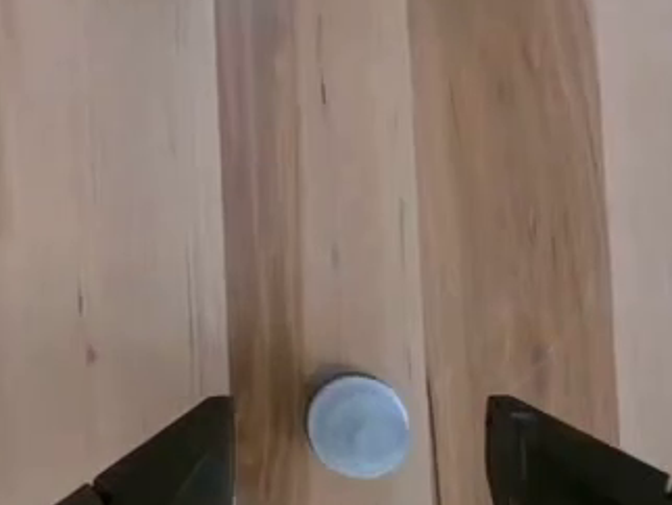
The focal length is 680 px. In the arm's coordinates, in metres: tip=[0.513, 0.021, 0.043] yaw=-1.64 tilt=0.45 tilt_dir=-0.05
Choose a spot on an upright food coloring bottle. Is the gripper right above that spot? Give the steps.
Upright food coloring bottle: at (360, 430)
Going straight down, the gripper lands at: (349, 410)
Offset right in the image: about 0.002 m
Offset up in the image: about -0.005 m
Image right, in the arm's axes = (cos(yaw), sin(yaw)) = (cos(-1.64), sin(-1.64)) = (-0.069, -0.998)
Image up, in the arm's axes = (-sin(yaw), cos(yaw)) = (0.998, -0.069)
Move = offset right * image right + offset up * image up = 0.002 * (-0.069, -0.998) + (-0.005) * (0.998, -0.069) = (-0.005, -0.002) m
Target = tip + move = (0.513, 0.021) + (-0.005, -0.002) = (0.508, 0.019) m
Length of the move = sqrt((-0.005)^2 + (-0.002)^2) = 0.005 m
Lined up (within 0.02 m)? 0.005 < 0.02, so yes
